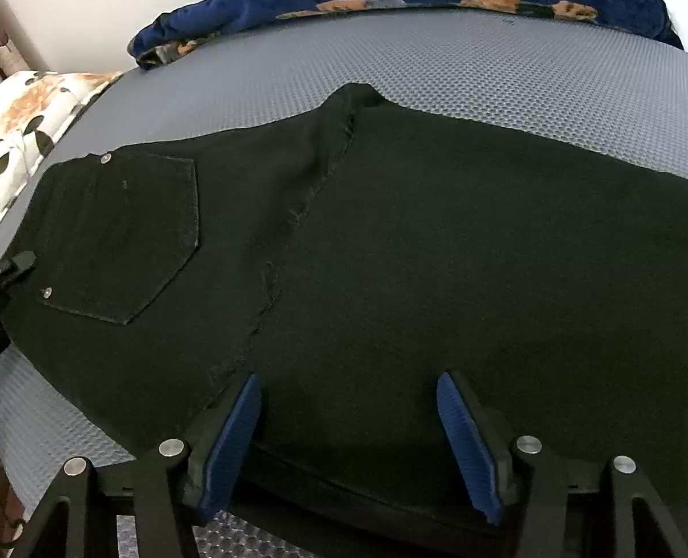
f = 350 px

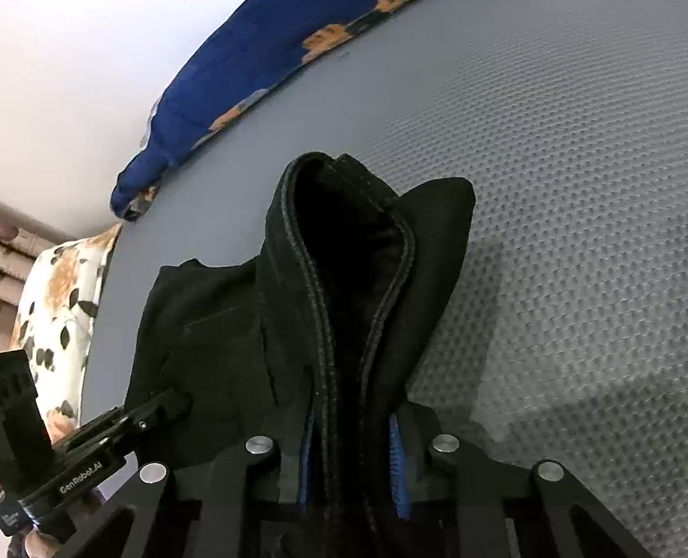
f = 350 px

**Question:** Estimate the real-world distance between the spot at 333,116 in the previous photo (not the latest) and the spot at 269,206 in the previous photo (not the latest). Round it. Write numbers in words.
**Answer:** Seven centimetres

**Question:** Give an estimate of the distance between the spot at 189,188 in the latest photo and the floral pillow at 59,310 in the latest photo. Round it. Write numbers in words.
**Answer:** Fifty-two centimetres

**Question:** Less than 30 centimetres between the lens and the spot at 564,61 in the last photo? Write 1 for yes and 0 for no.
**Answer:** 1

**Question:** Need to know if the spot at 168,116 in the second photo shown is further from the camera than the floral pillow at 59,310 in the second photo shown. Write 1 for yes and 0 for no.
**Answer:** 0

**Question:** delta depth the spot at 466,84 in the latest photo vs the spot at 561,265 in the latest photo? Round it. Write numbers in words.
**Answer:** Seven centimetres

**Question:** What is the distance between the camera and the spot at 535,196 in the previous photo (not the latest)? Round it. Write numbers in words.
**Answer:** Fourteen centimetres

